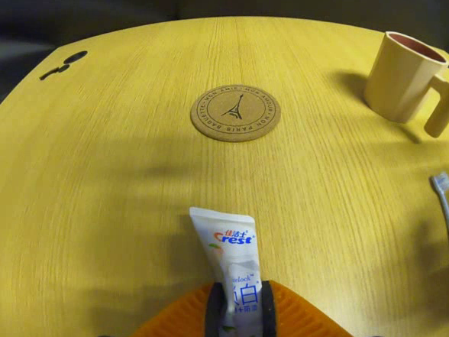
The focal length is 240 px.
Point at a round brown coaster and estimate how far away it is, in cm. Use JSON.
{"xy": [235, 111], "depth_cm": 24.1}
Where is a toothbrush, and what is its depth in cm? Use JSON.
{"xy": [439, 180], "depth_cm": 19.6}
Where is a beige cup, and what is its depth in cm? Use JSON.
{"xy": [412, 69], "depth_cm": 17.7}
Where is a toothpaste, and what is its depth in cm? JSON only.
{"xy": [225, 230], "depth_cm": 13.2}
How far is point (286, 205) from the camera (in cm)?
18.6
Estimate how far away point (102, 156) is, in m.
0.207
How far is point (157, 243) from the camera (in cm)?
16.5
